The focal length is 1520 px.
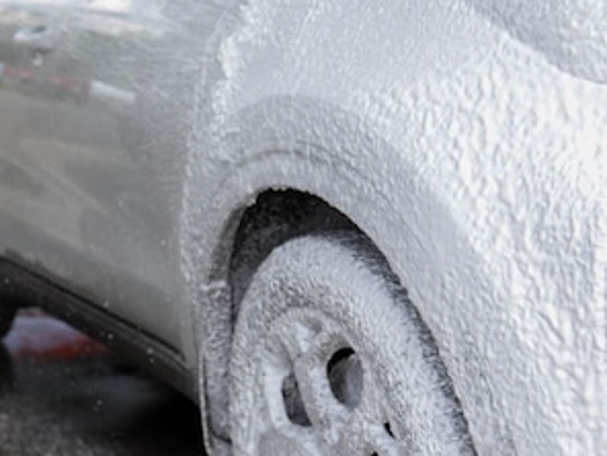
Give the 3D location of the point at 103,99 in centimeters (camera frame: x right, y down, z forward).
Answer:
(-43, -27, 323)

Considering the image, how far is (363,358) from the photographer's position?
226cm

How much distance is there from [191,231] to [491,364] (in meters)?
0.96

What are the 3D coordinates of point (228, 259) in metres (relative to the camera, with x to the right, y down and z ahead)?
(-0.14, 0.06, 2.76)

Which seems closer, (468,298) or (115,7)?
(468,298)

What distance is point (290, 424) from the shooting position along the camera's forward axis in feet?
8.39

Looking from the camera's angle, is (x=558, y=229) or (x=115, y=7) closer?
(x=558, y=229)

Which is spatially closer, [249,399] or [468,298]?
[468,298]

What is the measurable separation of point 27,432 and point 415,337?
2167 millimetres

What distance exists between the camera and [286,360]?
2568 mm

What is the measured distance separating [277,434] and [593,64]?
90 cm

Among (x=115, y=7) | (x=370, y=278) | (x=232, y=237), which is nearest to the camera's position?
(x=370, y=278)

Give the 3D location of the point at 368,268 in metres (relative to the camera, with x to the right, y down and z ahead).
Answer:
(0.10, 0.06, 2.29)

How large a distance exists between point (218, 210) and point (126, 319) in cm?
70

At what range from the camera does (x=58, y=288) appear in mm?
3703

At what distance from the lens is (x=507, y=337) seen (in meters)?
1.97

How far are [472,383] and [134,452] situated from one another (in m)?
1.99

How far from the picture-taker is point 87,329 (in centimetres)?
363

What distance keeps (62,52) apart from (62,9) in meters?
0.13

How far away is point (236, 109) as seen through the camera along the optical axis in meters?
2.64

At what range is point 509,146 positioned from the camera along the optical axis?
2011 mm

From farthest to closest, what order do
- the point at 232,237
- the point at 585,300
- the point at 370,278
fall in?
the point at 232,237 > the point at 370,278 > the point at 585,300

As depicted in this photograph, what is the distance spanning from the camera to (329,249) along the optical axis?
237 cm
